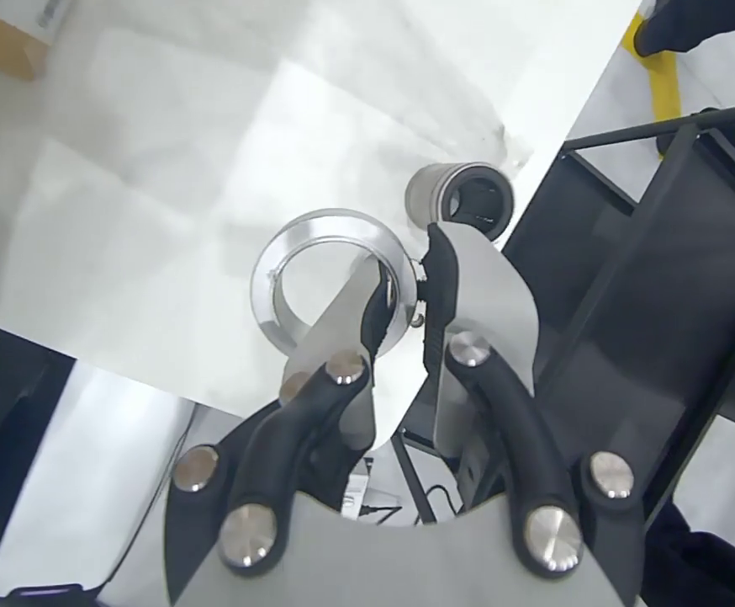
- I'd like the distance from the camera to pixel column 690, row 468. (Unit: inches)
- 49.8 in.
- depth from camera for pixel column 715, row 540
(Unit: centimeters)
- 97.1 cm.
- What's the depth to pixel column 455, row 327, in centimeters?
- 9.6 cm.
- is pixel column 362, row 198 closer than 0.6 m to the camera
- Yes.
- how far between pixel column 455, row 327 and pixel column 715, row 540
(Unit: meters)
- 1.410 m.
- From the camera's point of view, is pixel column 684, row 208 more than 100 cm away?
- No.
